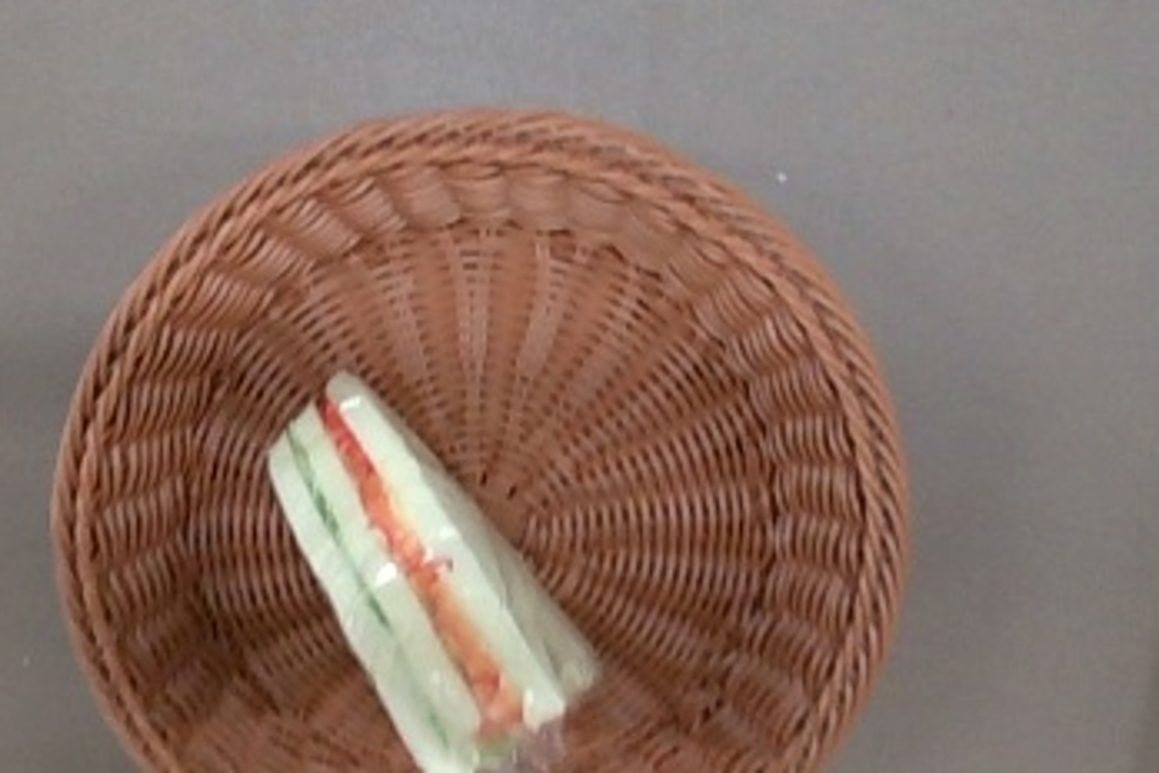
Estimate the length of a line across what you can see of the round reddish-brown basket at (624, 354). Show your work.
Actual size ≈ 28.8 cm
Edge pixels: (54, 516), (904, 516)
Size in pixels = 904 − 54 = 850 px
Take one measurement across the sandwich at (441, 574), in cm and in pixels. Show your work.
Actual size ≈ 5.9 cm
Edge pixels: (351, 645), (495, 532)
Size in pixels = √((495 − 351)² + (645 − 532)²) = 183 px
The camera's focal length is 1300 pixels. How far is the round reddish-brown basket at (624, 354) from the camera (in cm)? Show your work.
Distance from the camera = focal length × actual size / size in pixels = 1300 × 28.8 / 850 = 44.0 cm
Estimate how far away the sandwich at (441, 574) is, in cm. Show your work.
Distance from the camera = focal length × actual size / size in pixels = 1300 × 5.9 / 183 = 41.9 cm
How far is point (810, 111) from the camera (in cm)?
45.1
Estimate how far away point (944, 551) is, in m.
0.497
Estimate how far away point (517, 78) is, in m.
0.449
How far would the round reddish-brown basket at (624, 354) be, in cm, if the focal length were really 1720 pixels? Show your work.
Distance from the camera = focal length × actual size / size in pixels = 1720 × 28.8 / 850 = 58.3 cm
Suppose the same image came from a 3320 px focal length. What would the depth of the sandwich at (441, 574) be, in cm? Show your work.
Distance from the camera = focal length × actual size / size in pixels = 3320 × 5.9 / 183 = 107.0 cm
